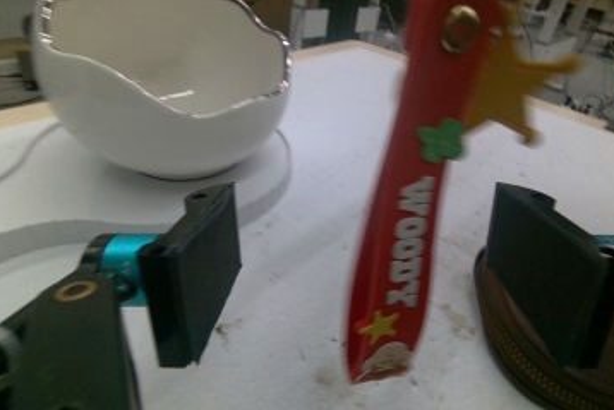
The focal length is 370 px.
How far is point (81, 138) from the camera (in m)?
0.200
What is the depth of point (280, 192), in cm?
25.3
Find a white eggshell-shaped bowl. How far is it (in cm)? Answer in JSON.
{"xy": [163, 71], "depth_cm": 26.7}
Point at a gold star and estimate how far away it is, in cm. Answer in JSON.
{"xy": [379, 328], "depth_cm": 11.2}
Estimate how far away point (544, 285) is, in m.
0.082
